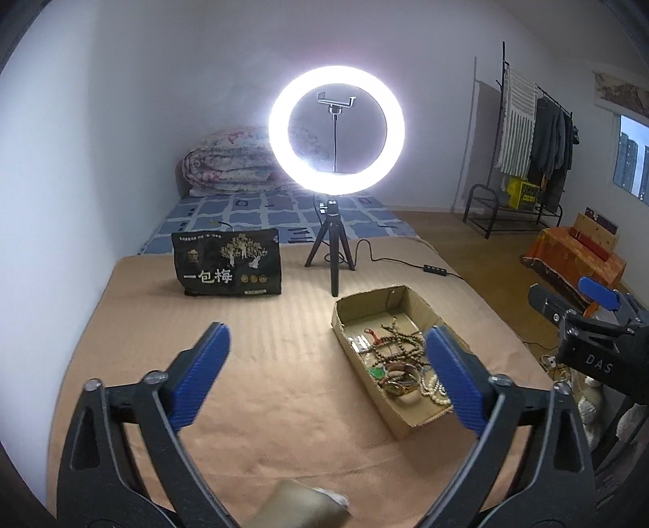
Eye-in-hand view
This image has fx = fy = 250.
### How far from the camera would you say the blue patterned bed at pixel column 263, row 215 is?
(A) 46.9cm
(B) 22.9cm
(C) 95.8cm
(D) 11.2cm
C

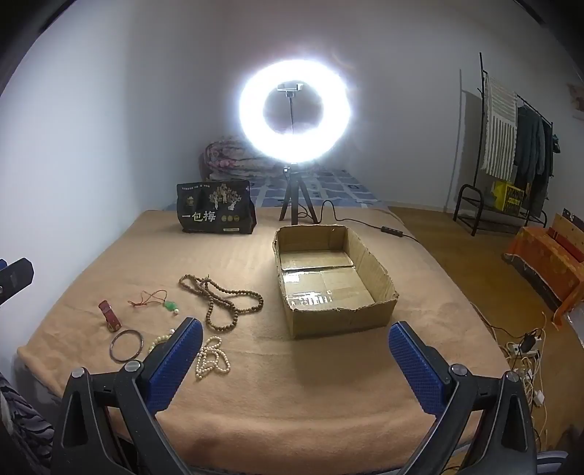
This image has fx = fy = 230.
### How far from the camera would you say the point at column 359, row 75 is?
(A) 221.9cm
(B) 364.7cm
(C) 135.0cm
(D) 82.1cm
C

